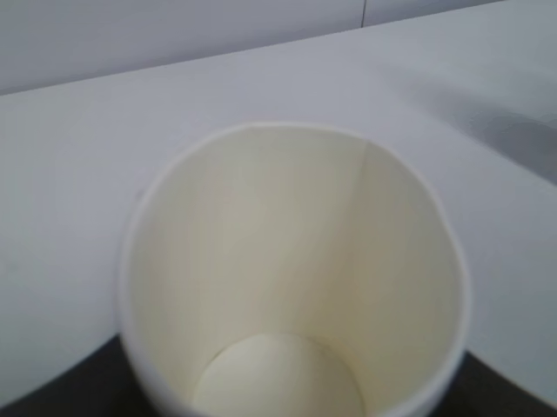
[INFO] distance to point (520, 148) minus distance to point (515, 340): 4 in
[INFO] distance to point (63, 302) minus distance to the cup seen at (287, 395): 1 in
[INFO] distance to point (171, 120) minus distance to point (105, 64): -2 in
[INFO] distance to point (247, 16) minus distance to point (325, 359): 9 in
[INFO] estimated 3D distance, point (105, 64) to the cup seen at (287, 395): 12 in
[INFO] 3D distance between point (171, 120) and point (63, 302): 6 in
